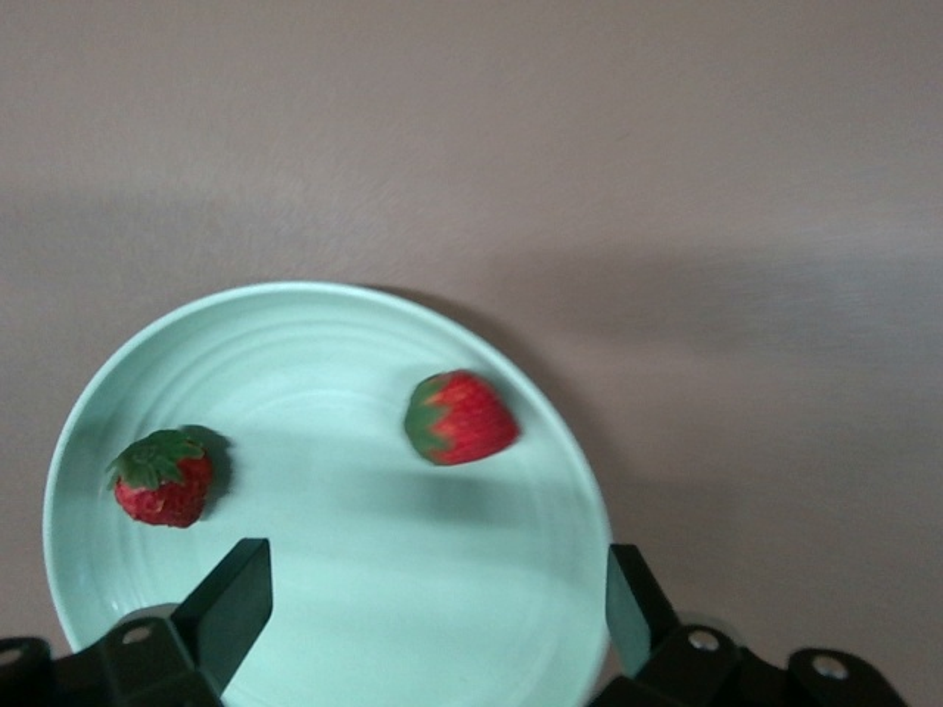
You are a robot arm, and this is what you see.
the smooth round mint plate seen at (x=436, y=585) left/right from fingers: left: 0.4 cm
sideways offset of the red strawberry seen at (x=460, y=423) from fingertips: right: 0.5 cm
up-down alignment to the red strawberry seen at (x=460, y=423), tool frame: up: 4.1 cm
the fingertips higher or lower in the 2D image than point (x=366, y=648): higher
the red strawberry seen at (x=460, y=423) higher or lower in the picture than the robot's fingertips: higher
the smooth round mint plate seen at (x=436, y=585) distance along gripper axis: 4.4 cm
